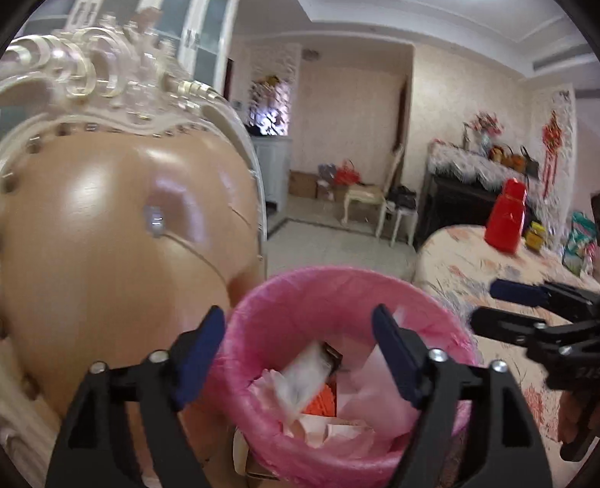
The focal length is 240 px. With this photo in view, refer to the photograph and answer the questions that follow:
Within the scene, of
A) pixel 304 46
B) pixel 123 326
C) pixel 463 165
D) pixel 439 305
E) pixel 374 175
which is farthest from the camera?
pixel 374 175

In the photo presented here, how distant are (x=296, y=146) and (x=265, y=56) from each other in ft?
5.76

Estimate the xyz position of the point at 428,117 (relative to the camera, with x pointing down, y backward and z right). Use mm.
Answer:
(-1448, -2140, 1464)

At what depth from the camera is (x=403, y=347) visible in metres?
0.08

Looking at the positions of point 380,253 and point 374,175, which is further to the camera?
point 374,175

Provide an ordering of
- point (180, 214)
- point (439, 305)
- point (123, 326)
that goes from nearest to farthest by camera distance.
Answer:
point (123, 326), point (180, 214), point (439, 305)

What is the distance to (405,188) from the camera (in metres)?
2.44

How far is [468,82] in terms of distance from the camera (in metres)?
1.77

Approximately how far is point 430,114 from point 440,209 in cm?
114.6

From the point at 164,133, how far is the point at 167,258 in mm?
155

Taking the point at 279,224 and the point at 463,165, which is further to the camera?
the point at 279,224

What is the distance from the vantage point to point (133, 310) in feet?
0.34

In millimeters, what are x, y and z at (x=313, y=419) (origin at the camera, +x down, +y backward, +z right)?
(182, -197, 14)

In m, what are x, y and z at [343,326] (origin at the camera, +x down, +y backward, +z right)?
(0.108, -0.296, 0.057)

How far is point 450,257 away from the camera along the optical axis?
470 mm

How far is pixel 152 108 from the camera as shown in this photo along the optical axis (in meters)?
0.18

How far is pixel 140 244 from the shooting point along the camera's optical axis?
0.12 m

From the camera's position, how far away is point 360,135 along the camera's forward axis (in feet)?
11.79

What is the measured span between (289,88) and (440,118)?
197.6 centimetres

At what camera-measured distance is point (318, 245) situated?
2338mm

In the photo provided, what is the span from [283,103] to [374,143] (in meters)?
1.65

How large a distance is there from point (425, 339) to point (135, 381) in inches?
10.45

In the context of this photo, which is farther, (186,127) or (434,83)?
(434,83)
